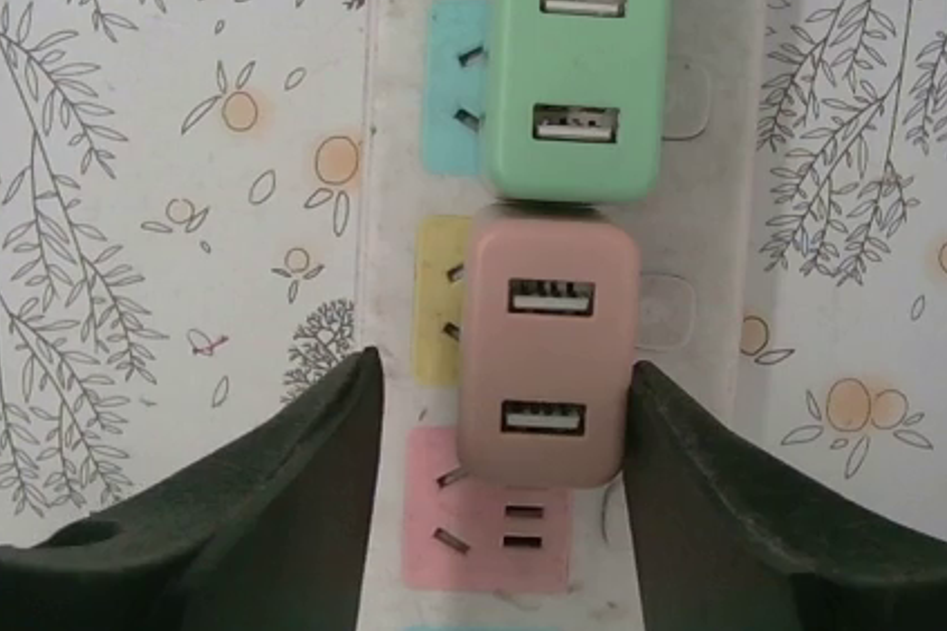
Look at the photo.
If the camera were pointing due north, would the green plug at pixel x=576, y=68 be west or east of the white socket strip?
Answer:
west
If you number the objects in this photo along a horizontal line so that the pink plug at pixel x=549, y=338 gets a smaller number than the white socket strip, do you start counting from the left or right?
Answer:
left
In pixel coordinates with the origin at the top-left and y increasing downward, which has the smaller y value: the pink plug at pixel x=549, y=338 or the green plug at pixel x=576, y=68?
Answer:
the green plug
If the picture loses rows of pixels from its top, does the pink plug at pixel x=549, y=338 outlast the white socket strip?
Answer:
yes
